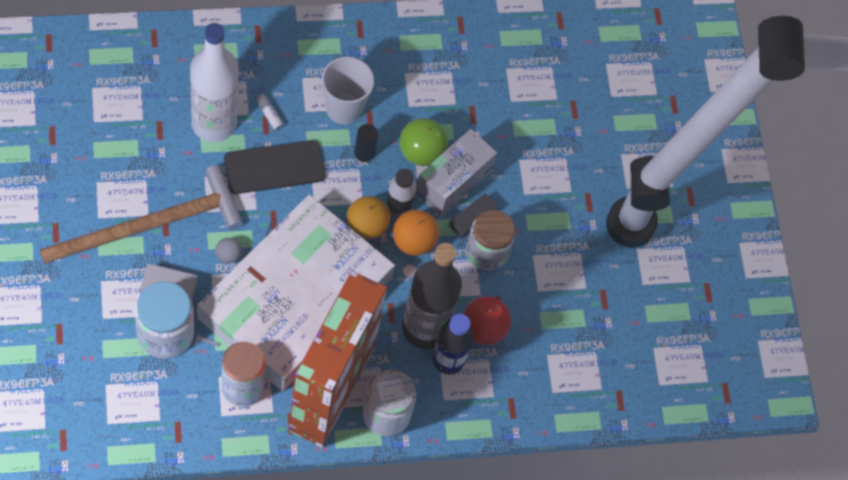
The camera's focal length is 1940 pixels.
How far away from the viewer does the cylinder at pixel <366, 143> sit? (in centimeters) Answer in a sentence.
From the look of it, the cylinder at pixel <366, 143> is 319 centimeters from the camera.
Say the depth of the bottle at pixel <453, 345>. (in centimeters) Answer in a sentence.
From the look of it, the bottle at pixel <453, 345> is 301 centimeters from the camera.
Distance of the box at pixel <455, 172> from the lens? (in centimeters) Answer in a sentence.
The box at pixel <455, 172> is at a depth of 318 centimeters.
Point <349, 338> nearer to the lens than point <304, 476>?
yes
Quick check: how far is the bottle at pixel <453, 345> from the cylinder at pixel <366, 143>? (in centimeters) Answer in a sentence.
The segment joining the bottle at pixel <453, 345> and the cylinder at pixel <366, 143> has a length of 40 centimeters.
